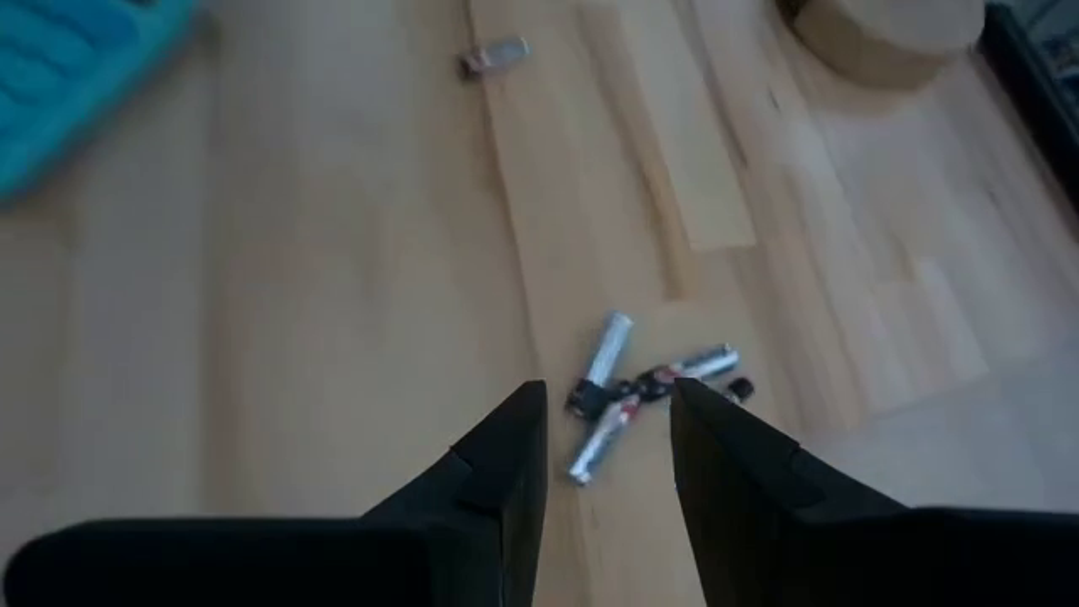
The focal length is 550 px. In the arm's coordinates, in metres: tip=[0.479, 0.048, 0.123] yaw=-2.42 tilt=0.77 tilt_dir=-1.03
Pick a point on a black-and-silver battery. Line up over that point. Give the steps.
Black-and-silver battery: pixel (590, 397)
Where the gripper would land: (515, 469)
Error right in the picture ≈ 0.031 m
Error up in the picture ≈ 0.030 m
Picture right, in the arm's axes = (cos(yaw), sin(yaw)) = (cos(-2.42), sin(-2.42)) = (-0.751, -0.661)
Picture up, in the arm's axes = (-sin(yaw), cos(yaw)) = (0.661, -0.751)
Move = error right * picture right + error up * picture up = 0.031 * (-0.751, -0.661) + 0.030 * (0.661, -0.751) = (-0.003, -0.043) m
Target = tip + move = (0.479, 0.048) + (-0.003, -0.043) = (0.476, 0.005) m
Distance to move = sqrt((-0.003)^2 + (-0.043)^2) = 0.043 m
Already lined up (within 0.02 m)? 0.043 >= 0.02, so no
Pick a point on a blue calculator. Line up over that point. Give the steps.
Blue calculator: pixel (85, 48)
Where the gripper would land: (515, 469)
Error right in the picture ≈ -0.196 m
Error up in the picture ≈ 0.167 m
Picture right, in the arm's axes = (cos(yaw), sin(yaw)) = (cos(-2.42), sin(-2.42)) = (-0.751, -0.661)
Picture up, in the arm's axes = (-sin(yaw), cos(yaw)) = (0.661, -0.751)
Move = error right * picture right + error up * picture up = -0.196 * (-0.751, -0.661) + 0.167 * (0.661, -0.751) = (0.258, 0.004) m
Target = tip + move = (0.479, 0.048) + (0.258, 0.004) = (0.737, 0.052) m
Distance to move = sqrt(0.258^2 + 0.004^2) = 0.258 m
Already lined up (within 0.02 m)? 0.258 >= 0.02, so no
